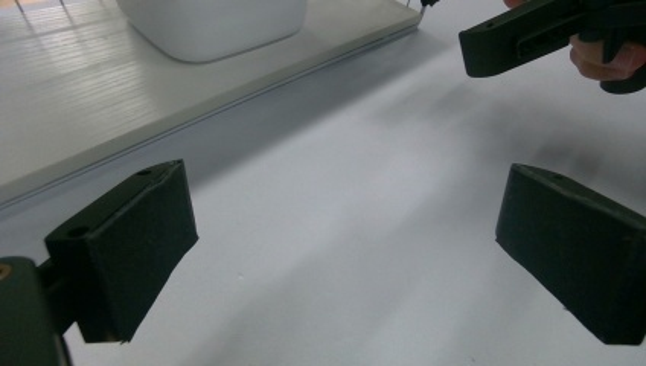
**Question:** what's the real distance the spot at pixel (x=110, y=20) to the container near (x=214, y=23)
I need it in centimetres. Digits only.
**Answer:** 10.0

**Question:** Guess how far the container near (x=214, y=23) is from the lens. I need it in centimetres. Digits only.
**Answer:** 19.9

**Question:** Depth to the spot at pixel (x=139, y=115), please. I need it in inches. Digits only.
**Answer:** 7.2

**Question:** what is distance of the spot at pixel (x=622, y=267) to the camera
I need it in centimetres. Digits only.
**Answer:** 6.7

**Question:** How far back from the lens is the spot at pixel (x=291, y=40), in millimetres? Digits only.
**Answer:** 253

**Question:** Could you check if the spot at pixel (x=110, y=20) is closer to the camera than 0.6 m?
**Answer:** Yes

